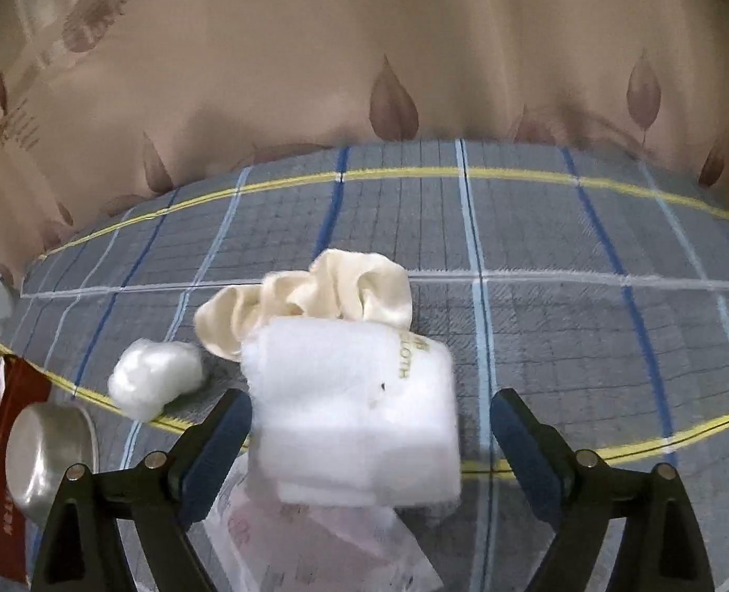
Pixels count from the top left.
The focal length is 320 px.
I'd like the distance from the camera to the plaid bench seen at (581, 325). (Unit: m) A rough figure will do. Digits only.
0.15
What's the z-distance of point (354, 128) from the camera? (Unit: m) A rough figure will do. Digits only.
0.27
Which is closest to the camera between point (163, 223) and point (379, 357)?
point (379, 357)
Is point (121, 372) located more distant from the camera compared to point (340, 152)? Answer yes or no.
No.
